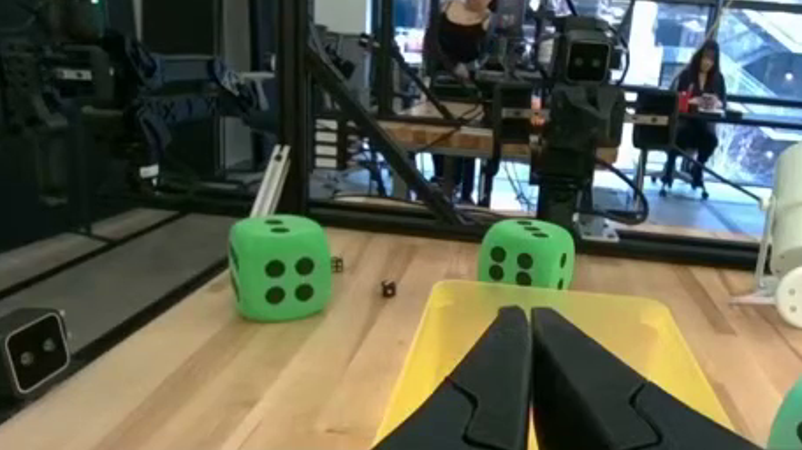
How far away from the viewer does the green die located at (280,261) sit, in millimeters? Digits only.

502

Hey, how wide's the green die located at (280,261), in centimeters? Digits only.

8.6

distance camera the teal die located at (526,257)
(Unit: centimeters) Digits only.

52.5

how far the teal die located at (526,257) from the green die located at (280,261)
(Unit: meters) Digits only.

0.218

